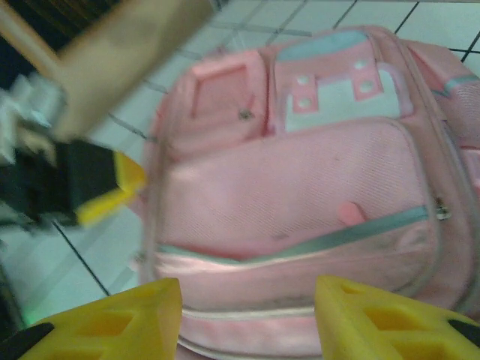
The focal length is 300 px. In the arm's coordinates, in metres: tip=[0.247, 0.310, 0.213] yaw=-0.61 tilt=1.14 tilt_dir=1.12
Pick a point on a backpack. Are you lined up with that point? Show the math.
Backpack: pixel (300, 187)
Going straight down, the gripper lands at: (310, 349)
Error right in the image ≈ 0.012 m (measured parallel to the ground, though from here the point appears left of the landing spot)
Error up in the image ≈ 0.108 m
Image right, in the arm's axes = (cos(yaw), sin(yaw)) = (cos(-0.61), sin(-0.61)) = (0.820, -0.573)
Image up, in the arm's axes = (-sin(yaw), cos(yaw)) = (0.573, 0.820)
Move = error right * image right + error up * image up = 0.012 * (0.820, -0.573) + 0.108 * (0.573, 0.820) = (0.072, 0.082) m
Target = tip + move = (0.247, 0.310) + (0.072, 0.082) = (0.319, 0.392) m
Distance to move = sqrt(0.072^2 + 0.082^2) = 0.109 m
Lined up (within 0.02 m)? 0.109 >= 0.02, so no
